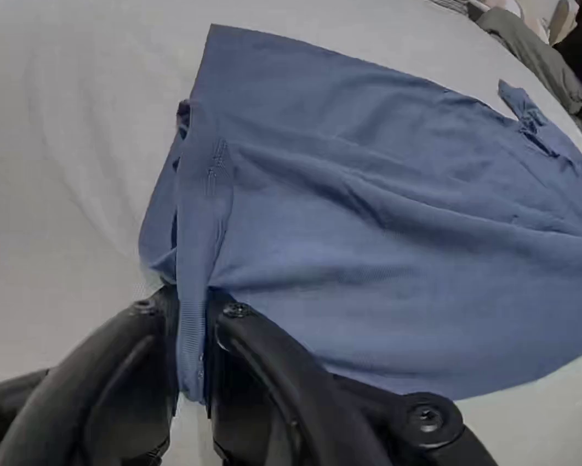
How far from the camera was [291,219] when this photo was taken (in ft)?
0.587

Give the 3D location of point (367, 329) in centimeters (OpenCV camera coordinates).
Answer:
(4.2, 5.2, 16.3)

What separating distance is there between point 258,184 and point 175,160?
52mm

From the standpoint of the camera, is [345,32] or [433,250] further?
[345,32]

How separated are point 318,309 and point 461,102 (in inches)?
11.67

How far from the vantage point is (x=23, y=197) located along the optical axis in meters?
0.127

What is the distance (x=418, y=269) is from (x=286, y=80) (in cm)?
17.7

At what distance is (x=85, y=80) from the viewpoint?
0.185 metres

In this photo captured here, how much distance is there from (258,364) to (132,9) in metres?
0.396

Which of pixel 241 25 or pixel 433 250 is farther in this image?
pixel 241 25

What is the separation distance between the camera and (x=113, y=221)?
0.461ft

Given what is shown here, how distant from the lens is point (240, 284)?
0.151 meters

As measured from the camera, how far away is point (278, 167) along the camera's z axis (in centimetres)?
19.0

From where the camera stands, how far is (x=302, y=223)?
180 millimetres

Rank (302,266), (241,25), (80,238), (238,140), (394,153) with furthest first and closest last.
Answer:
(241,25), (394,153), (238,140), (302,266), (80,238)

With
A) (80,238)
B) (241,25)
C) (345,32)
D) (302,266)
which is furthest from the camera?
(345,32)

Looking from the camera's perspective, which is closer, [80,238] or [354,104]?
[80,238]

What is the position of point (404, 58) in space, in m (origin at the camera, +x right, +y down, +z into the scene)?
(0.165, -0.216, 0.361)

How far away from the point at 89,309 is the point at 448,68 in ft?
1.681

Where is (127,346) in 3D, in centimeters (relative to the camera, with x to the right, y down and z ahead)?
(-3.9, 3.2, 7.1)

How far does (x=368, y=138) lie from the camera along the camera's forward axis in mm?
232

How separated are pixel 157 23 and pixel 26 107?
7.26 inches

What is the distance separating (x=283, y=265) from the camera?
0.528 ft
